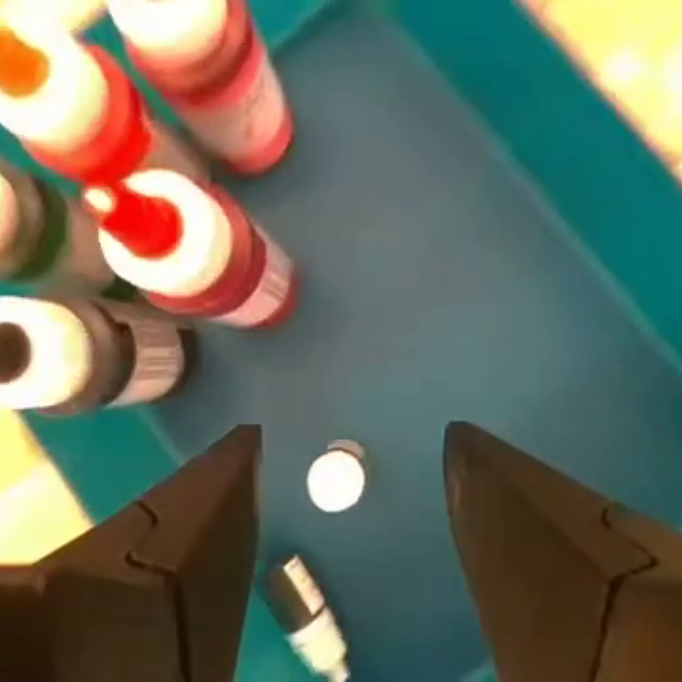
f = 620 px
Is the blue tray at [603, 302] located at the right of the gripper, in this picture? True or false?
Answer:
True
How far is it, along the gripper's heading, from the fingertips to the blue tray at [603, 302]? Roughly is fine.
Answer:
Approx. 0.11 m
